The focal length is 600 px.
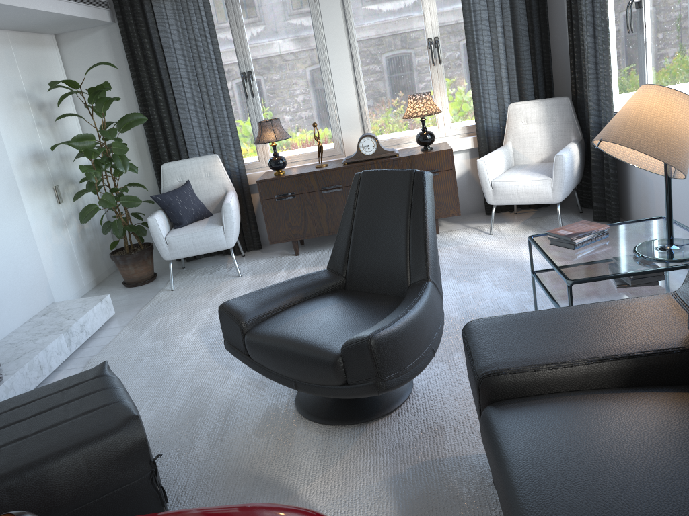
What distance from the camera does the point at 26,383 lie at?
287 cm

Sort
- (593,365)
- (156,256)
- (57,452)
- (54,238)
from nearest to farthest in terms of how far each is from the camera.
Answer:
(593,365)
(57,452)
(54,238)
(156,256)

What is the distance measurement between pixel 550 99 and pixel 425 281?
242 centimetres

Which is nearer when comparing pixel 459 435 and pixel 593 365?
pixel 593 365

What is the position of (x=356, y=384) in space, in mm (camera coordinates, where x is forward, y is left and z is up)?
(1928, -38, -487)

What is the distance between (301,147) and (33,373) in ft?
8.27

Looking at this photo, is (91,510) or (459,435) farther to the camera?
(459,435)

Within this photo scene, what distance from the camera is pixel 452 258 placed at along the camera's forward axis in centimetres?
377

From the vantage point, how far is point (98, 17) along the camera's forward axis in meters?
4.22

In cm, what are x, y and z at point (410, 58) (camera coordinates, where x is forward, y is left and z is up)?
(446, -49, 132)

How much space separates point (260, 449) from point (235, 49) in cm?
324

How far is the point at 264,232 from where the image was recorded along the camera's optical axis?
16.0ft

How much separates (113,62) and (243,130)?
1.11m

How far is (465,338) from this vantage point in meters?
1.80

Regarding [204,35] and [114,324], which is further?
[204,35]

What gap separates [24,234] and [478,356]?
307 centimetres

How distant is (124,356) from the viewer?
10.3ft

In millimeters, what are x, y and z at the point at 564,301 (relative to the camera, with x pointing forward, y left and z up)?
(2317, -856, -262)

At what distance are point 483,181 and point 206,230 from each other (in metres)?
1.90

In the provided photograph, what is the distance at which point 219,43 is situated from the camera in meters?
4.50

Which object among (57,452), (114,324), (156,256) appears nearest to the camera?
(57,452)

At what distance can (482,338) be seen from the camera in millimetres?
1745

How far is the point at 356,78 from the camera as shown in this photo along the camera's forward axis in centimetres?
449
